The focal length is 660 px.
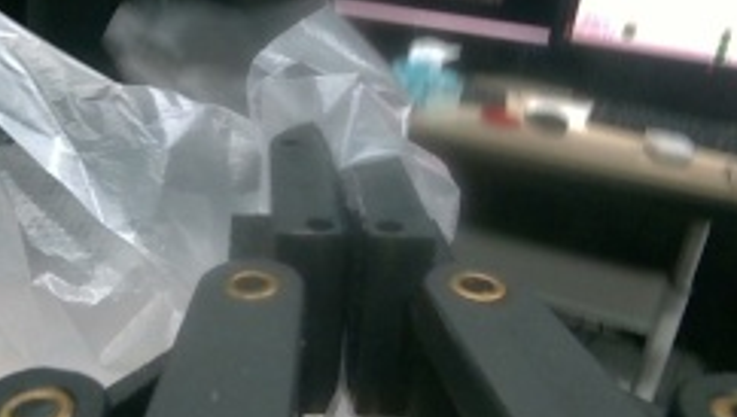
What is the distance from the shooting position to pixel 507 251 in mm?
1725

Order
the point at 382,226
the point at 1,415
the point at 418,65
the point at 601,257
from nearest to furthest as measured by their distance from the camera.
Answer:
1. the point at 1,415
2. the point at 382,226
3. the point at 418,65
4. the point at 601,257

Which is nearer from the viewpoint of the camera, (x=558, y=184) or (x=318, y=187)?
(x=318, y=187)

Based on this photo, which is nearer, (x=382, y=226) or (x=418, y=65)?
(x=382, y=226)

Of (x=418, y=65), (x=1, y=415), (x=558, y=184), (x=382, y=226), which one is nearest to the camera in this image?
(x=1, y=415)

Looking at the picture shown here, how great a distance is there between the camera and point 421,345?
0.077m

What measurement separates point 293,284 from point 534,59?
1540 mm

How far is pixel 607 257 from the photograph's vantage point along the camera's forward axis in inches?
65.64

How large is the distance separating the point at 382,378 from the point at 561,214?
165.2 centimetres

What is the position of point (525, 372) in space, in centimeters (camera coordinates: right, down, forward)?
(1.4, 1.5, 6.3)

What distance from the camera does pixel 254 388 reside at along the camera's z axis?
0.189 ft

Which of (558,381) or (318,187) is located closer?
(558,381)

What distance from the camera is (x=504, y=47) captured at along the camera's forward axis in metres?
1.508

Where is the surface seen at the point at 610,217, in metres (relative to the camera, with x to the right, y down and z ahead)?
(0.555, 0.017, 1.644)

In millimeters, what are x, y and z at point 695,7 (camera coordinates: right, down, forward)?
(621, -388, 1341)

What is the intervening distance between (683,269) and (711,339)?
409mm

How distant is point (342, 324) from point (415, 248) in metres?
0.015

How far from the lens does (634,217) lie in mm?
1628

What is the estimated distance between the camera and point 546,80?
1536mm

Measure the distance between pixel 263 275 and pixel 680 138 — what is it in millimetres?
1340

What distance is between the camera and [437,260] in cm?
8.2

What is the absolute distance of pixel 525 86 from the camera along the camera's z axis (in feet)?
5.018
